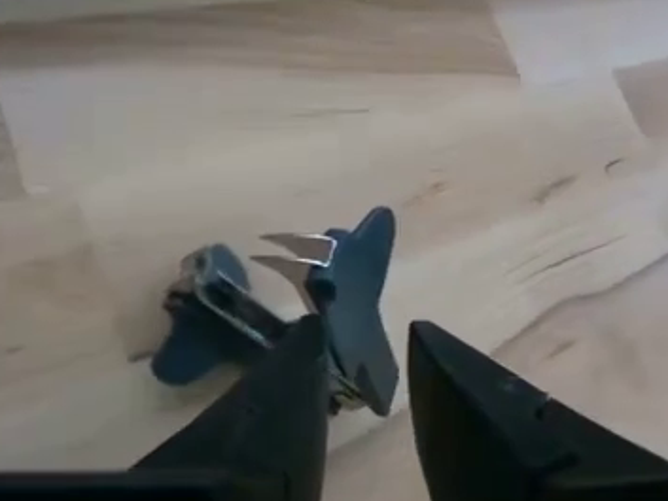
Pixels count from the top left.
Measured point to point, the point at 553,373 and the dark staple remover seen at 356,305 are 101 mm apart.
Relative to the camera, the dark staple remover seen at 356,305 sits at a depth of 120 mm.
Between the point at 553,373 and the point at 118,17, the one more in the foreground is the point at 118,17.
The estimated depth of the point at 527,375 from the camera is 188 mm.
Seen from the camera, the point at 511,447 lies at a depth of 64 mm.
